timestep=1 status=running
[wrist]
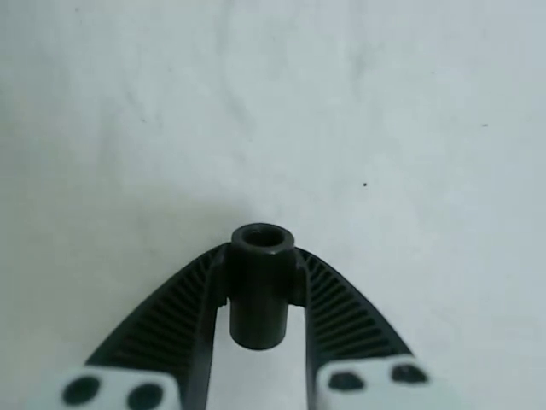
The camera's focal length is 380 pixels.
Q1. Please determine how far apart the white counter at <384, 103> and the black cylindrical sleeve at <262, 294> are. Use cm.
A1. Around 9.0 cm, point to point.

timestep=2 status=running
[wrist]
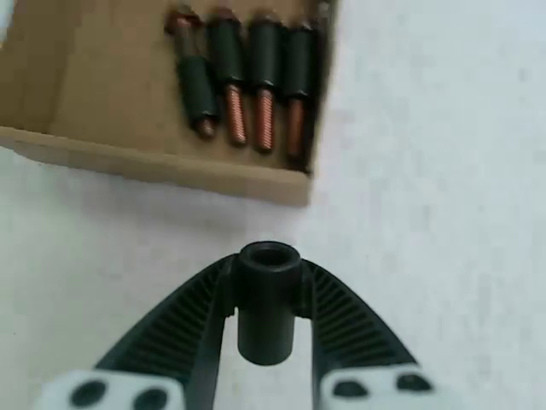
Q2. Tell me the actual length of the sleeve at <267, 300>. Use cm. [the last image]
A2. close to 4.0 cm

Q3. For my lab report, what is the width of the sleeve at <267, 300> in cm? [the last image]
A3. That'd be about 1.9 cm.

